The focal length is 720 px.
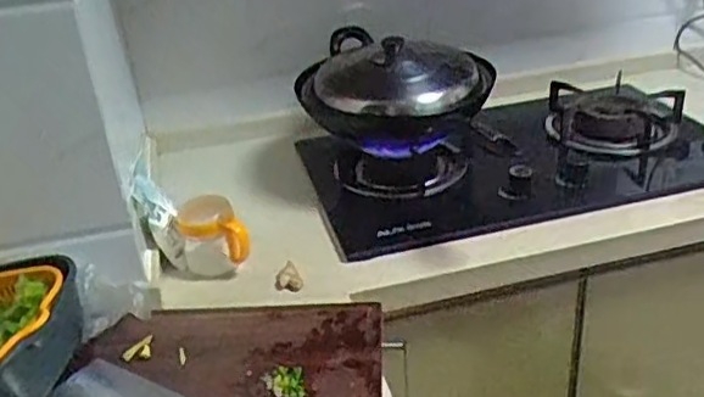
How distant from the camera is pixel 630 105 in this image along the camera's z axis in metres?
1.343

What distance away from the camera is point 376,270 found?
1029 mm

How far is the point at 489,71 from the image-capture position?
49.63 inches

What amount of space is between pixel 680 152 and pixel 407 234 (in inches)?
29.45

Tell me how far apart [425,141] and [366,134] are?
0.322 feet

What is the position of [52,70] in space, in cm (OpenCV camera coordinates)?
(-35.1, -15.1, 84.0)

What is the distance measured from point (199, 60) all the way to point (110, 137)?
633 mm

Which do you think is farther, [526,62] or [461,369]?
[526,62]

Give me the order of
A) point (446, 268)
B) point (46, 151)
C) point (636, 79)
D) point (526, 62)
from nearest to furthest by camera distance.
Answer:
point (46, 151), point (446, 268), point (636, 79), point (526, 62)

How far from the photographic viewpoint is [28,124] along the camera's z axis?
33.98 inches

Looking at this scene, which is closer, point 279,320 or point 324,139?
point 279,320

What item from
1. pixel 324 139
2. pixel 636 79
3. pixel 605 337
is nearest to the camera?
pixel 324 139

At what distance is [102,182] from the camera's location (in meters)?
0.910

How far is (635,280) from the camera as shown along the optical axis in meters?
1.163

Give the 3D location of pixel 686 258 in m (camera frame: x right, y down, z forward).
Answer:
(0.535, 0.096, 1.146)

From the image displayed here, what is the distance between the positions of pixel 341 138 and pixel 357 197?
0.395 feet

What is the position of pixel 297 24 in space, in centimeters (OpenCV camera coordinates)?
(-10.0, -32.0, 132.0)

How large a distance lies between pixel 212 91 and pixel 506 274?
819 mm

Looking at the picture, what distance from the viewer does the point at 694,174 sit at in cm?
159.7

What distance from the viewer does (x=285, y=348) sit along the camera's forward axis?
849 mm

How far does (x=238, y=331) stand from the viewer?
90.0 centimetres

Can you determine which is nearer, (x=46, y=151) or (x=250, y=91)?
(x=46, y=151)

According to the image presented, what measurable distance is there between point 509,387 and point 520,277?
1.956 ft
